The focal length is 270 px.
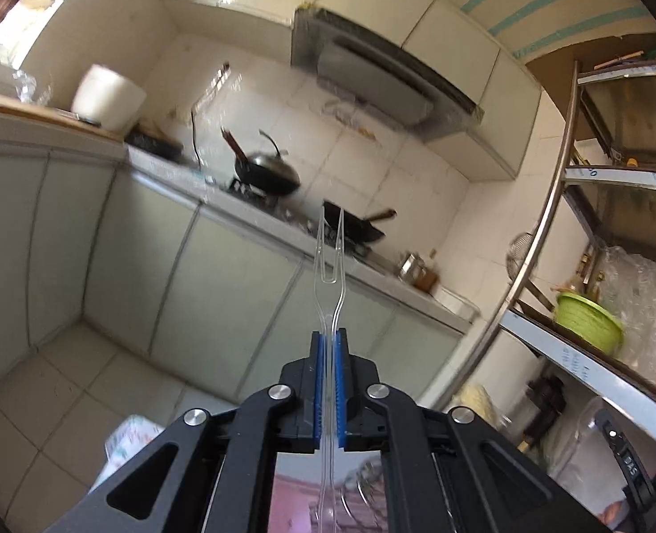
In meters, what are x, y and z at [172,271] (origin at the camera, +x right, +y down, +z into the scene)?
(-0.538, 0.016, 0.841)

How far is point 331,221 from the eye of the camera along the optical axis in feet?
3.770

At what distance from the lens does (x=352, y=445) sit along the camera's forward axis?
0.068 m

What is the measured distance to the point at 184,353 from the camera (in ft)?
3.010

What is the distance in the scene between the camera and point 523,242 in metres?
0.542

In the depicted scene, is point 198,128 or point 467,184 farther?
point 467,184

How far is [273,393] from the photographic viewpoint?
3.06 inches

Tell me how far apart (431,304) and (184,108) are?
5.154ft

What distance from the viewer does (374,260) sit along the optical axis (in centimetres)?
144.8

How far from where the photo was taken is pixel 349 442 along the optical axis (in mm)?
68

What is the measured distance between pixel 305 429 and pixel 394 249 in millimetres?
1517

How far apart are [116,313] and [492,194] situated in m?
1.887

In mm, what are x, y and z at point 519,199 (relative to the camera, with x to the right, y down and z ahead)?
(926, -328, 1067)

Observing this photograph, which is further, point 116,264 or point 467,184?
point 467,184

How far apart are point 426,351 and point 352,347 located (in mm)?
328

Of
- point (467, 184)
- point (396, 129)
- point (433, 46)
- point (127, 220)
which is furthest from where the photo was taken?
point (467, 184)

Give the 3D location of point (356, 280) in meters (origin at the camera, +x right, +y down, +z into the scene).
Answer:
(0.099, 0.047, 0.941)

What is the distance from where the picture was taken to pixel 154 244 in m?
0.809

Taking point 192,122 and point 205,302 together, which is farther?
point 192,122

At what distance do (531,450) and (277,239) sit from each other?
971 mm

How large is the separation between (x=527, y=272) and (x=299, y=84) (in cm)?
138.9

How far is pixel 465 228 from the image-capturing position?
1.409 m

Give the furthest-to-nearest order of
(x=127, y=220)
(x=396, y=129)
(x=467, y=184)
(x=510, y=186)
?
(x=467, y=184)
(x=396, y=129)
(x=510, y=186)
(x=127, y=220)
